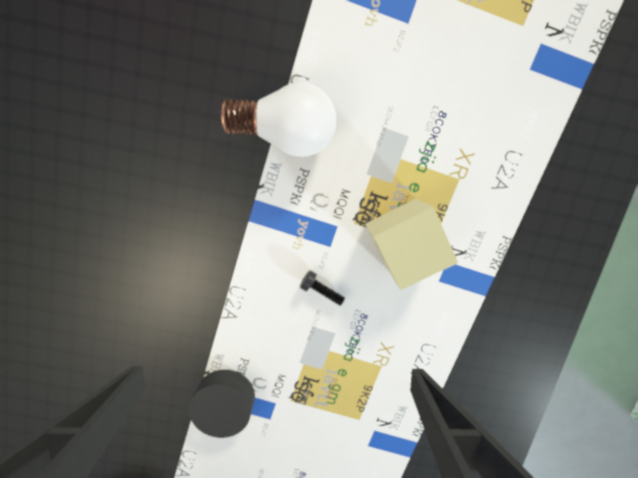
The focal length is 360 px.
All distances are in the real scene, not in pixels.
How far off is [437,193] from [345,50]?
14.1 cm

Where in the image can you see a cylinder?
[222,403]

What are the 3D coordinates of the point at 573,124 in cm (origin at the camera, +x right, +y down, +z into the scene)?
(21.5, -9.6, 30.4)

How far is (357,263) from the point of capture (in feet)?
1.086

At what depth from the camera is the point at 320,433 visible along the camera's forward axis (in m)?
0.374

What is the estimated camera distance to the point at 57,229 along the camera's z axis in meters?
0.321

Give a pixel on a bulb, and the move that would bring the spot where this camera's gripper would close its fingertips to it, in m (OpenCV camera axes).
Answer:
[285,119], offset (-0.011, -0.125, 0.145)

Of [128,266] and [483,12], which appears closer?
[483,12]

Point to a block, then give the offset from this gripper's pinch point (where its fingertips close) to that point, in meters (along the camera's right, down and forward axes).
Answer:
(412, 243), offset (0.083, -0.038, 0.169)

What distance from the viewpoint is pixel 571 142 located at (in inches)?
12.12

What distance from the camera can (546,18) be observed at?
0.285 meters

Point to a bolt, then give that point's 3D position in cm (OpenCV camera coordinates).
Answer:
(320,288), at (0.1, 4.4, 32.2)

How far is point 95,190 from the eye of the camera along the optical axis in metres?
0.314

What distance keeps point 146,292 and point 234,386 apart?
0.121 metres

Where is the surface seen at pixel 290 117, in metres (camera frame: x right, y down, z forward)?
(-0.020, -0.085, 0.250)

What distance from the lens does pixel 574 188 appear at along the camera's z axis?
0.317 meters

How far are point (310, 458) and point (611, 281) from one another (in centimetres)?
124.1

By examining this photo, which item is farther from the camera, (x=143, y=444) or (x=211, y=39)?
(x=143, y=444)

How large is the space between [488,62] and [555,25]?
0.187ft

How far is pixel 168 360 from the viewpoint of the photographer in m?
0.353
